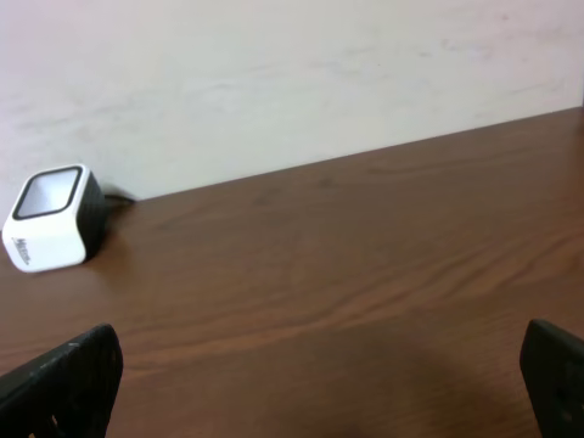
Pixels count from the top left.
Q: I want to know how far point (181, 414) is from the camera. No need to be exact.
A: approx. 28 cm
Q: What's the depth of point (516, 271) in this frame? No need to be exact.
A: approx. 33 cm
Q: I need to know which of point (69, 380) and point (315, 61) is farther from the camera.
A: point (315, 61)
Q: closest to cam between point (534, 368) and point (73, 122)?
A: point (534, 368)
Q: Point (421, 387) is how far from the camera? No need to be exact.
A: approx. 26 cm
